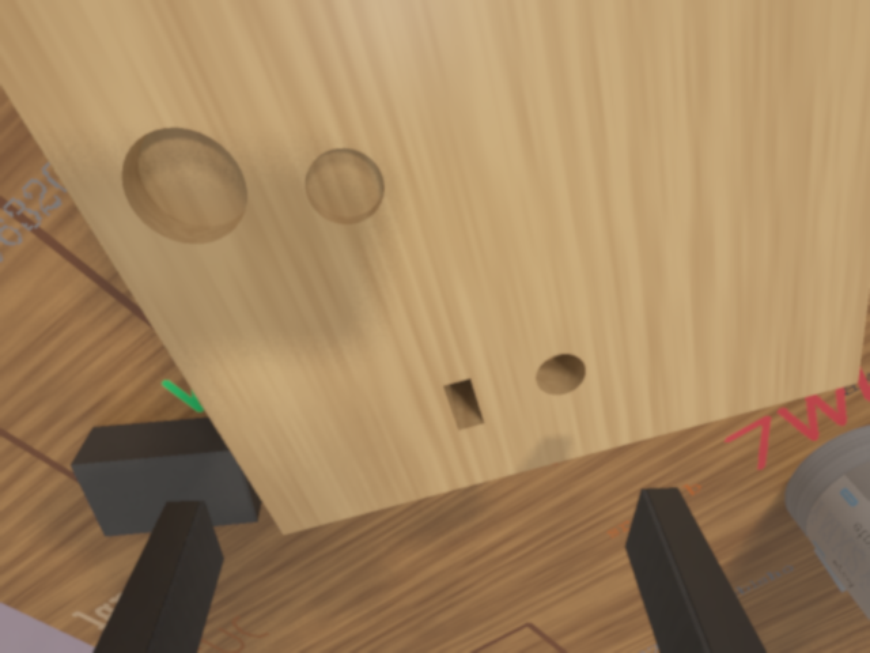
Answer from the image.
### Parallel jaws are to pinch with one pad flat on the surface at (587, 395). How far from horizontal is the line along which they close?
90°

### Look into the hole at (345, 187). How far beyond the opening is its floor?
0.4 centimeters

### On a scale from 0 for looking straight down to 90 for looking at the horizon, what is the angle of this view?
32°

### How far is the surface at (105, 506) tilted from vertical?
90°

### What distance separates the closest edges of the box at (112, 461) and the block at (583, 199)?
2.7 centimeters

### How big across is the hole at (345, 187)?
1.3 centimeters

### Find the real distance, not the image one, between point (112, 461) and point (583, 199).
16.4 centimeters

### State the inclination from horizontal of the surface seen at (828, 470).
90°

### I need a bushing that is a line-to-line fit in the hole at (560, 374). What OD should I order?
1.1 centimeters

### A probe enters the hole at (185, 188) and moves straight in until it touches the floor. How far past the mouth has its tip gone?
0.8 centimeters

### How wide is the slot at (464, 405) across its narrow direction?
0.6 centimeters

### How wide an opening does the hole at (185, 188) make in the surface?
2.0 centimeters

